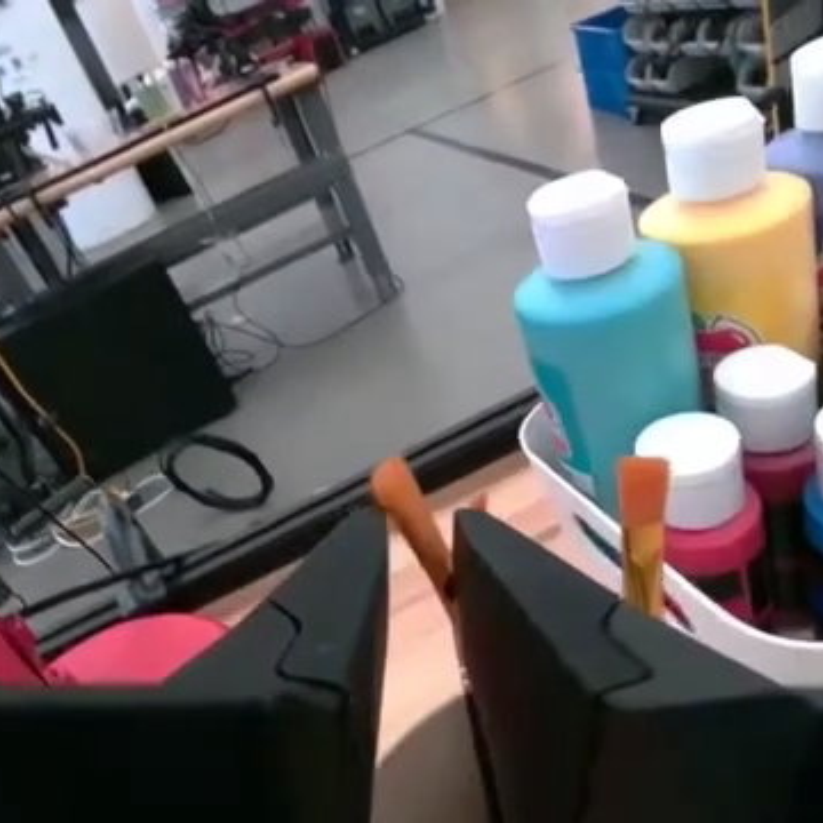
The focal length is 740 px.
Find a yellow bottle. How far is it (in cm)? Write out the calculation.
Position in the image: (732, 213)
Edge pixels: (703, 105), (754, 344)
Size in pixels = √((754 − 703)² + (344 − 105)²) = 244 px
Real size ≈ 7.4 cm
Depth = focal length × real size / size in pixels = 740 × 7.4 / 244 = 22.4 cm
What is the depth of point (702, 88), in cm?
294.5
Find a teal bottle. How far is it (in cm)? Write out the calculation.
Position in the image: (602, 305)
Edge pixels: (530, 364), (688, 317)
Size in pixels = √((688 − 530)² + (364 − 317)²) = 165 px
Real size ≈ 4.7 cm
Depth = focal length × real size / size in pixels = 740 × 4.7 / 165 = 21.1 cm
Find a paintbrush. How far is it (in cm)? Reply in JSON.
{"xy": [648, 499], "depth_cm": 11.9}
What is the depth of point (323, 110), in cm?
254.9
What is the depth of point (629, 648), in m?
0.065
